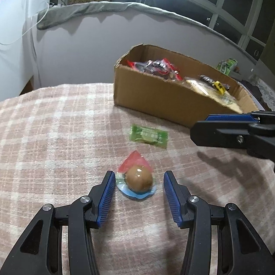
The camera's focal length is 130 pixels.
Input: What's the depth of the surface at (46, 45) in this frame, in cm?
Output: 38.2
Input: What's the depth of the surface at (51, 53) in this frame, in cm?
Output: 42.4
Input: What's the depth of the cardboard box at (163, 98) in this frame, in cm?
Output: 15.7
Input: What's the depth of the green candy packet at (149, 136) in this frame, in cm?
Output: 16.2
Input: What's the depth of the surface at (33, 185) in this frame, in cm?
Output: 10.2
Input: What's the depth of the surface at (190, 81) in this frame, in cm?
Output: 21.2
